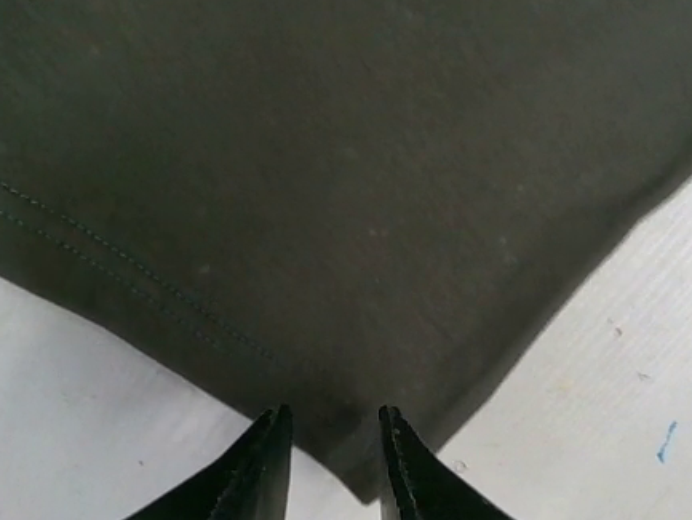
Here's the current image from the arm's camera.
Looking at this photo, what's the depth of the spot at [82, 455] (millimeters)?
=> About 158 mm.
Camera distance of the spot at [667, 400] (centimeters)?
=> About 20.5 cm.
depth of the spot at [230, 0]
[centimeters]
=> About 13.6 cm.
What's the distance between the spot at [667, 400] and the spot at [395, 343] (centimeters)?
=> About 10.7 cm.
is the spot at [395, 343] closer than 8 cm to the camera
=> No.
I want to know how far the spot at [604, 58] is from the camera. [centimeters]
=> About 16.2 cm.
